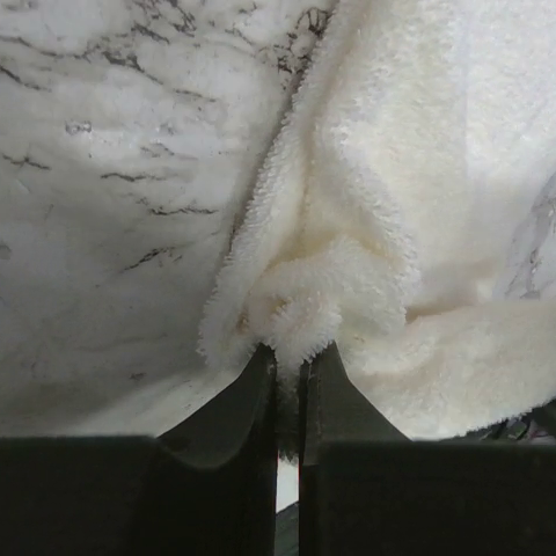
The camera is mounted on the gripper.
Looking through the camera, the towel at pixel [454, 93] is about 13.5 cm away.
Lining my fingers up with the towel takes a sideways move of 4.4 cm to the right.
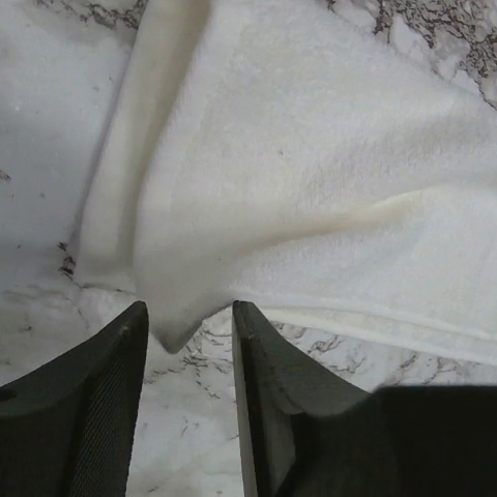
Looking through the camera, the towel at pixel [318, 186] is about 21.1 cm away.
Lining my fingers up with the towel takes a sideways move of 5.8 cm to the right.
